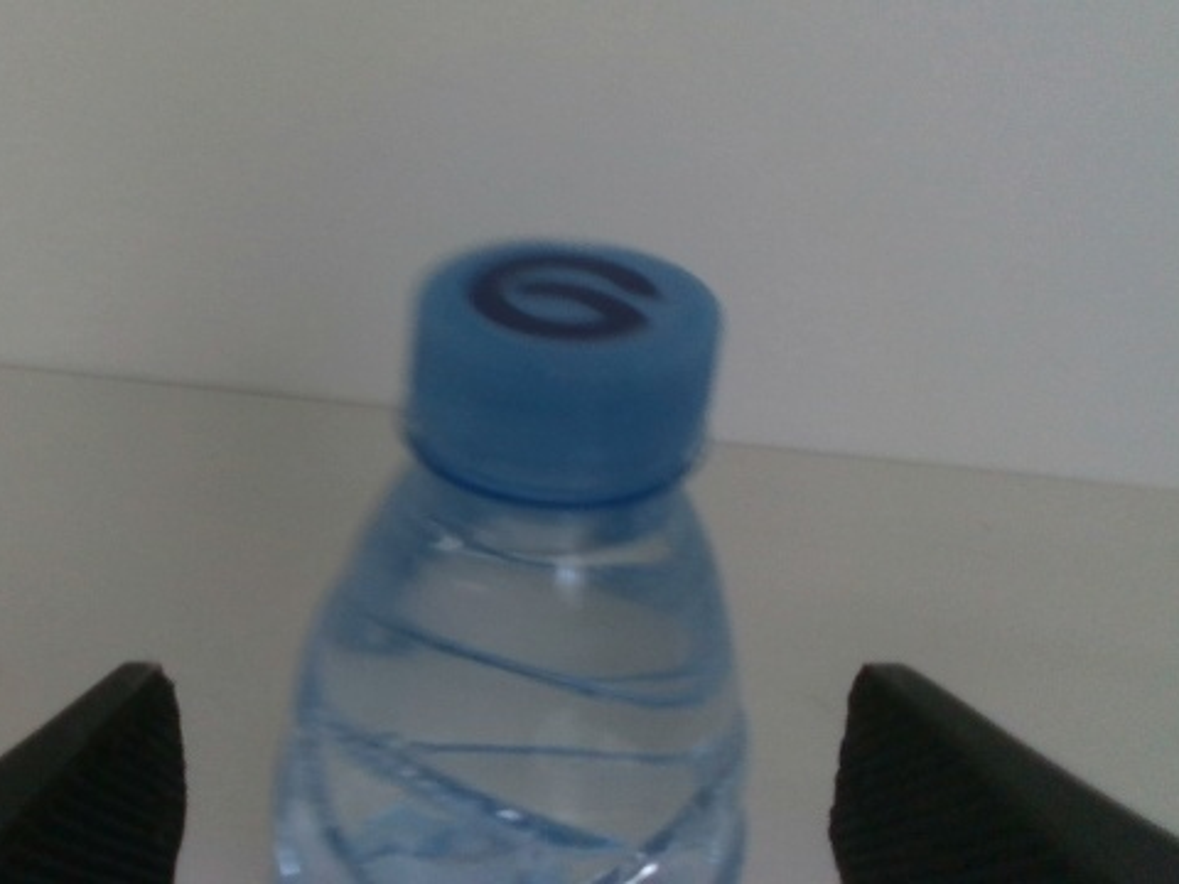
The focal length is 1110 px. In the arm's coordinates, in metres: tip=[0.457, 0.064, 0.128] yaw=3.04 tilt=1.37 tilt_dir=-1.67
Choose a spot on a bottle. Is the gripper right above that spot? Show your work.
Bottle: pixel (544, 566)
Spot straight below the gripper: below the picture
Error right in the picture: about 0.021 m
Error up in the picture: about 0.174 m
Picture right, in the arm's axes = (cos(yaw), sin(yaw)) = (cos(3.04), sin(3.04)) = (-0.995, 0.101)
Picture up, in the arm's axes = (-sin(yaw), cos(yaw)) = (-0.101, -0.995)
Move = error right * picture right + error up * picture up = 0.021 * (-0.995, 0.101) + 0.174 * (-0.101, -0.995) = (-0.038, -0.171) m
Target = tip + move = (0.457, 0.064) + (-0.038, -0.171) = (0.419, -0.107) m
Distance to move = sqrt((-0.038)^2 + (-0.171)^2) = 0.175 m
Lined up (within 0.02 m)? 0.175 >= 0.02, so no
